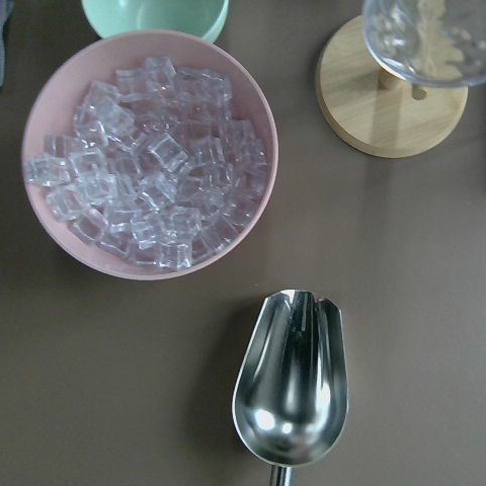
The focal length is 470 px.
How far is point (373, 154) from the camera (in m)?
0.459
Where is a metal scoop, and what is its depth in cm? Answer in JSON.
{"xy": [290, 399], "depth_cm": 41.1}
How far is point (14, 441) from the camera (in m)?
0.427
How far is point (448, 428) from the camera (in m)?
0.429
